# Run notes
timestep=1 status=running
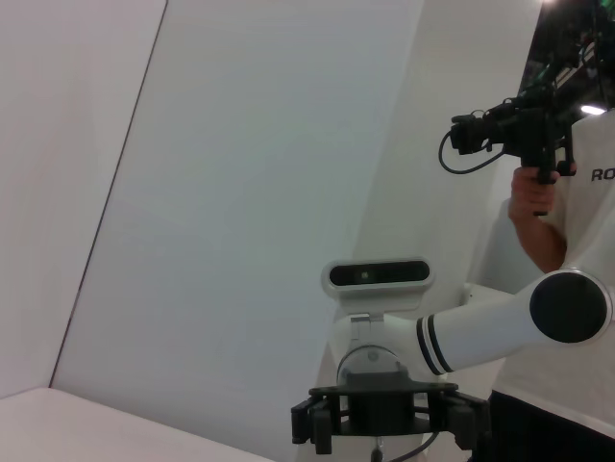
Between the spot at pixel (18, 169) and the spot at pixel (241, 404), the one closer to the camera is the spot at pixel (18, 169).
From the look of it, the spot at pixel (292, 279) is 927 millimeters from the camera.
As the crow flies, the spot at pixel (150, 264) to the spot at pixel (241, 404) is 263 millimeters.
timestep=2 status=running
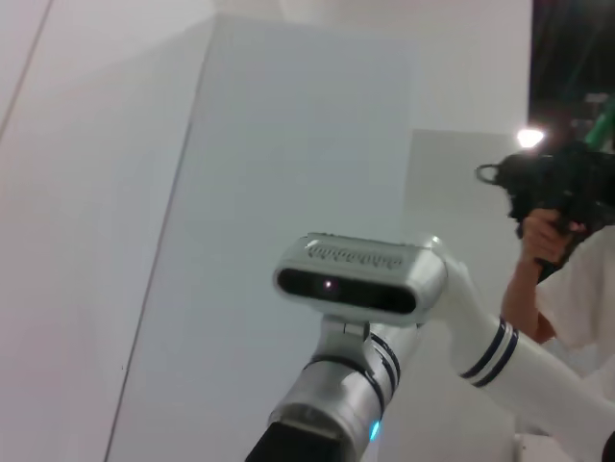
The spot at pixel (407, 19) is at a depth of 2296 millimeters.
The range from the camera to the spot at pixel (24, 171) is 652 millimeters.
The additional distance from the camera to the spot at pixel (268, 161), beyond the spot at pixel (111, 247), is 177 millimeters.
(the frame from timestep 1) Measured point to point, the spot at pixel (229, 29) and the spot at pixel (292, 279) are 413 millimeters apart.
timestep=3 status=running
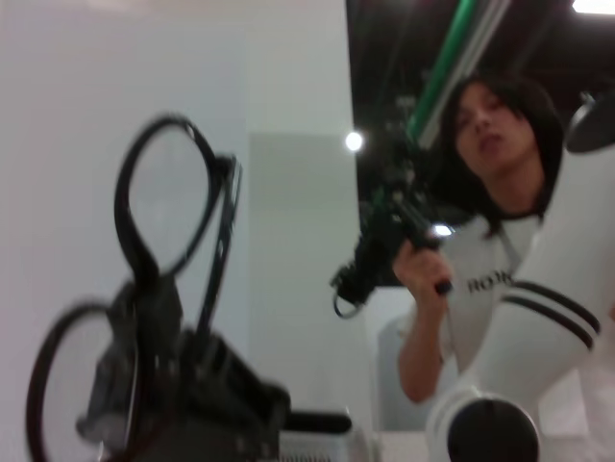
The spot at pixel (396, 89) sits 5083 millimeters from the camera.
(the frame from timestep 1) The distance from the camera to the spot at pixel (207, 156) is 931 millimeters.
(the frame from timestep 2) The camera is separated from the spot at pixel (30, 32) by 641 millimeters.
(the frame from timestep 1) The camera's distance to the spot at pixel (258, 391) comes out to 923 millimeters.
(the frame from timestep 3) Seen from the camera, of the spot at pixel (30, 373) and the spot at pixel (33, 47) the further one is the spot at pixel (33, 47).
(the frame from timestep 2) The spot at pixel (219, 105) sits 1064 millimeters from the camera.
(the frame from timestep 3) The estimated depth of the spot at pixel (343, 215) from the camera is 1990 millimeters.
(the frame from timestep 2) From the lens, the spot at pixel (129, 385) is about 905 millimeters away.
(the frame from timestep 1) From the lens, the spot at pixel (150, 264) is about 924 millimeters away.
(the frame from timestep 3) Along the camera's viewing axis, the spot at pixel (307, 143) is 2074 millimeters out.
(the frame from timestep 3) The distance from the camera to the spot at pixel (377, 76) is 4969 millimeters.
